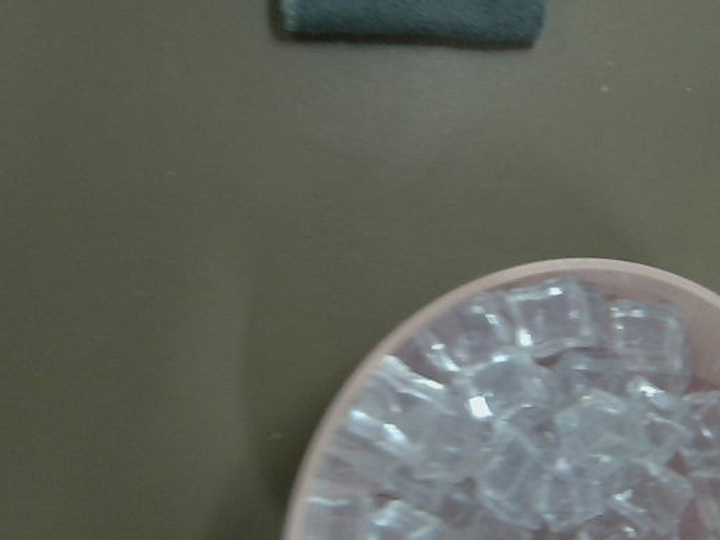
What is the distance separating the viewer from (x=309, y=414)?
0.291 meters

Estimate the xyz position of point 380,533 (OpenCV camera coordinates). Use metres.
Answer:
(0.008, 0.100, 0.247)

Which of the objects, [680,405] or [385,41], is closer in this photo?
[680,405]

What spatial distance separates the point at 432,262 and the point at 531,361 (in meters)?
0.071

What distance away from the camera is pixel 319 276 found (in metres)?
0.293

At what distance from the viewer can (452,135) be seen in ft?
0.992

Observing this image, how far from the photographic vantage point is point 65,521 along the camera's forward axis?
0.903ft

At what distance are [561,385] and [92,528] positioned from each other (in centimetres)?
20.4

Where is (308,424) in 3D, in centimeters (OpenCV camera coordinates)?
(-2.3, 6.9, 29.1)

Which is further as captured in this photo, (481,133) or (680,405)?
(481,133)

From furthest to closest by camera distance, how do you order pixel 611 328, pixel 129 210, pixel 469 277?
pixel 469 277 → pixel 129 210 → pixel 611 328

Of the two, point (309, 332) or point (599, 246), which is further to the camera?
point (599, 246)

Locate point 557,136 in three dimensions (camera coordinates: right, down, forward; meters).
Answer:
(0.096, -0.065, 0.310)

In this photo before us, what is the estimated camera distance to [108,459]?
0.913ft

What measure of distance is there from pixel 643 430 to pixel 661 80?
175 millimetres

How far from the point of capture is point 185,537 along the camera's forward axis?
0.283 meters

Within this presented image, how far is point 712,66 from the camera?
32.4cm

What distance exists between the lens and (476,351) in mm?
246

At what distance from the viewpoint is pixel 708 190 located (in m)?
0.323

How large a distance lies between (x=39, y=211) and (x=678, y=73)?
30.8 cm

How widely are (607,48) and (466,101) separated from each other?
0.259 ft

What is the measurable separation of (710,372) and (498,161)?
130mm

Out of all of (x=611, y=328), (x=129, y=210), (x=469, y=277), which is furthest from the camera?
(x=469, y=277)
